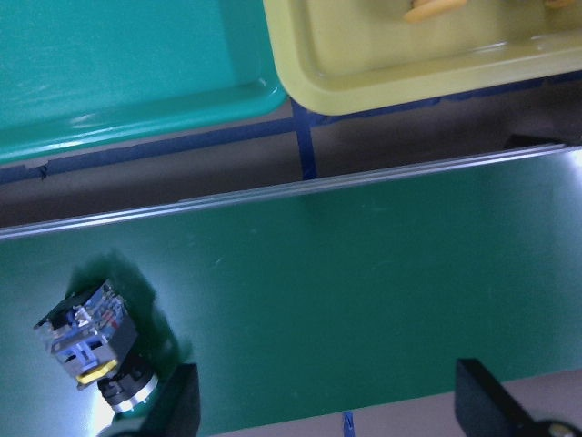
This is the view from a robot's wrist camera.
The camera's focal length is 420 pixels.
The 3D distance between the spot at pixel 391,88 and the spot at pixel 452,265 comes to 11.3 cm.
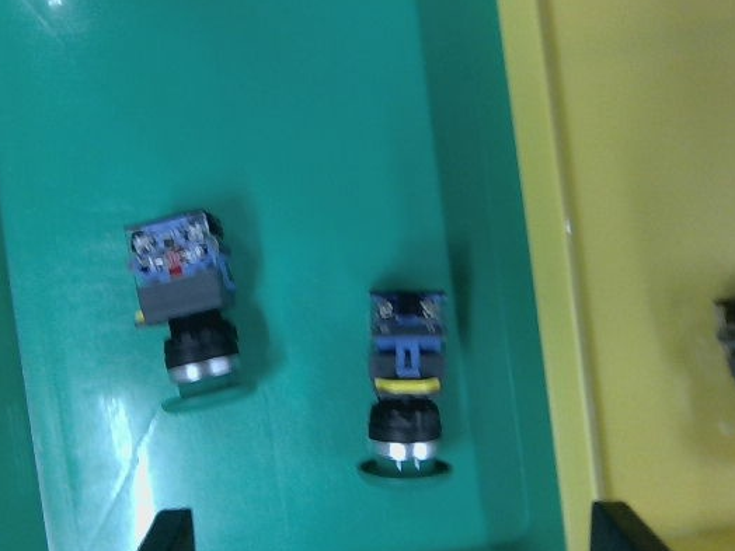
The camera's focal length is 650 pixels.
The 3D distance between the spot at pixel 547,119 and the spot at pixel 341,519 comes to 18.5 cm.
